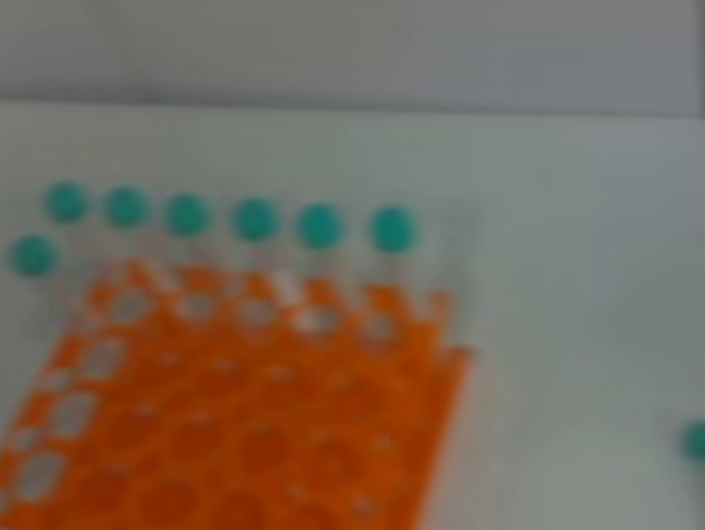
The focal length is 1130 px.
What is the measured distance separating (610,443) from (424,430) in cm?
9.0

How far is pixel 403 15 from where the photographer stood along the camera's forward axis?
661 mm

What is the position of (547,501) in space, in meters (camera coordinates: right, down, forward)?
(0.091, 0.110, 0.523)

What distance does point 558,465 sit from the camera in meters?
0.534

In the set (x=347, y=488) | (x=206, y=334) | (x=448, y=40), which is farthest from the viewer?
(x=448, y=40)

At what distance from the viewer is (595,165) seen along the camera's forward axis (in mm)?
655

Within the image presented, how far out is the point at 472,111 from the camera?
2.314 ft

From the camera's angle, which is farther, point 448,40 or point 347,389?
point 448,40

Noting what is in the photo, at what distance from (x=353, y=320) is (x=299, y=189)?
15.7cm

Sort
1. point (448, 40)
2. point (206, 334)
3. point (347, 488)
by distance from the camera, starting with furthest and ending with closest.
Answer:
point (448, 40), point (206, 334), point (347, 488)

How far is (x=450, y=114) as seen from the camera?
709 mm

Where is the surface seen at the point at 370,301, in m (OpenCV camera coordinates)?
(0.009, 0.018, 0.560)

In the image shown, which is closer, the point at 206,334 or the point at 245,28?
the point at 206,334

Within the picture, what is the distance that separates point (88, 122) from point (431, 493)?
372 millimetres

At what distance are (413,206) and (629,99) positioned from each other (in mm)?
140

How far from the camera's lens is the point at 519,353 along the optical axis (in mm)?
581

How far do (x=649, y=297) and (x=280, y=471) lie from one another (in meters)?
0.215

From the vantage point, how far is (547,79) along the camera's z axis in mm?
671

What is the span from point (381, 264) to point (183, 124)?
27.4 cm

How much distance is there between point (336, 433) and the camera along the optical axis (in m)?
0.518

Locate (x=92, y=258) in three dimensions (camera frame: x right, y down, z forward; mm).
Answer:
(-134, -3, 593)

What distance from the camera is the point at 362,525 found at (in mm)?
488

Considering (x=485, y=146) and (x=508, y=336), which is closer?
(x=508, y=336)
